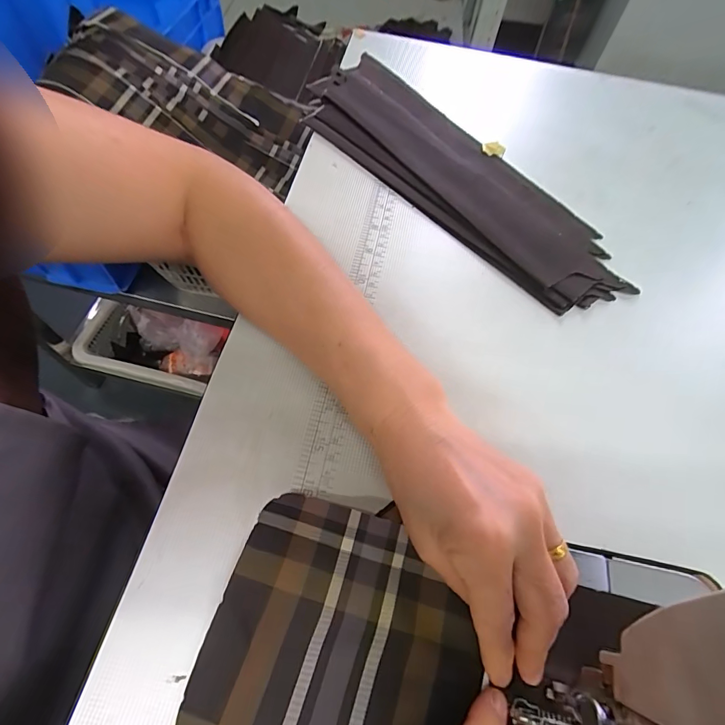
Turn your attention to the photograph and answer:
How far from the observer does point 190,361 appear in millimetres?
854

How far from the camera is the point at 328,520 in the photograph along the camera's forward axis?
216 mm

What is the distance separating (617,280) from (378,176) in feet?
0.690

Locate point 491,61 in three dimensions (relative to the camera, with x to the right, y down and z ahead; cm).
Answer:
(14.8, -34.7, 46.8)

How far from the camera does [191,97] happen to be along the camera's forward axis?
0.456 metres

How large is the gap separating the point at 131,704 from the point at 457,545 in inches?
6.31

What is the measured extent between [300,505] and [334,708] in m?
0.089

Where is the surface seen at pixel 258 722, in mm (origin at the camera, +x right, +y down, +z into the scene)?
(-46, 158, 178)

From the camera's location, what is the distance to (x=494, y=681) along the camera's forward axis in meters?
0.185

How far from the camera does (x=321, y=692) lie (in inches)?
7.30

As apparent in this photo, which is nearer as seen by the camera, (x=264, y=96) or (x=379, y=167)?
(x=379, y=167)

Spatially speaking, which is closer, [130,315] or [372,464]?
[372,464]

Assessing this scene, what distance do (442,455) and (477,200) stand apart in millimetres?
234

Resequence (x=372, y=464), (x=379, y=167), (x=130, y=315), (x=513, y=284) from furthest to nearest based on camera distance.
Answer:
(x=130, y=315) → (x=379, y=167) → (x=513, y=284) → (x=372, y=464)

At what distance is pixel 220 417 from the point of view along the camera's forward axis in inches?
9.69

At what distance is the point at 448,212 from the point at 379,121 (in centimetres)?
12.3

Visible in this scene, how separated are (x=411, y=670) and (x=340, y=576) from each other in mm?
51

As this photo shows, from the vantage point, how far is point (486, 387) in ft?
0.860

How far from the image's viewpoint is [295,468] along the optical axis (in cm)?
23.2

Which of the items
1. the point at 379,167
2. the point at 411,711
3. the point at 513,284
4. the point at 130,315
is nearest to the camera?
the point at 411,711

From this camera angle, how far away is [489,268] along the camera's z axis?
12.08 inches

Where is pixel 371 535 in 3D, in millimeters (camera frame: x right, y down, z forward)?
(5, 89, 210)

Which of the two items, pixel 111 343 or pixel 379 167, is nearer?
pixel 379 167
